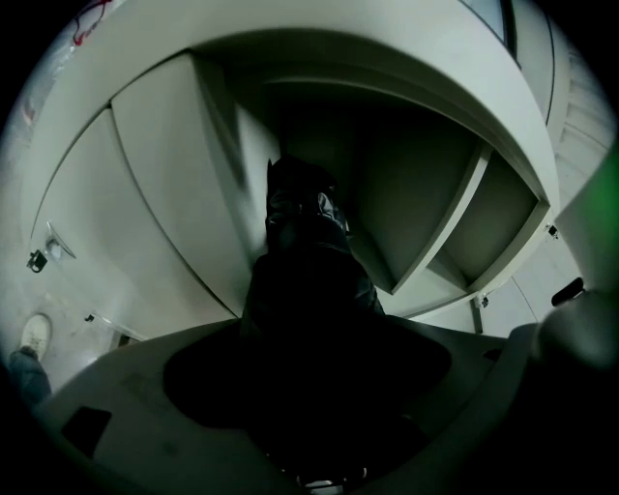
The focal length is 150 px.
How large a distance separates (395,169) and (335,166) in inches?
8.64

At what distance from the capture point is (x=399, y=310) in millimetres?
228

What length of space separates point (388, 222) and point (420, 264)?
10.9 centimetres

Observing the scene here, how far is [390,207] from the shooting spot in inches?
9.79

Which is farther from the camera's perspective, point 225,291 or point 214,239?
point 225,291

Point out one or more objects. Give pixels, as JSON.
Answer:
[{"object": "umbrella", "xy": [304, 252]}]

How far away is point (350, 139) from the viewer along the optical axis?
34.1 cm

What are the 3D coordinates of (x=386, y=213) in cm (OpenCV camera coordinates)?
(14.8, -6.6, 26.5)

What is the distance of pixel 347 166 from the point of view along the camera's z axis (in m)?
0.40

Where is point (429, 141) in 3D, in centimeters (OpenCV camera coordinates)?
(14.9, -13.2, 12.9)

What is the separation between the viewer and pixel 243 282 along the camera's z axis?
0.10 metres

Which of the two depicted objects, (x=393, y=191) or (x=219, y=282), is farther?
(x=393, y=191)

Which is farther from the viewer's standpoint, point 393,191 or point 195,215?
point 393,191

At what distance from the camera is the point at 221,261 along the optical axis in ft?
0.23

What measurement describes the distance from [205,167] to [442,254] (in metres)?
0.49

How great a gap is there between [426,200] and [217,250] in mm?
225

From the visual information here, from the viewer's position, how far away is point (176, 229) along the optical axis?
0.164 ft

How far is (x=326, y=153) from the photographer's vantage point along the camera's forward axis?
1.203 ft
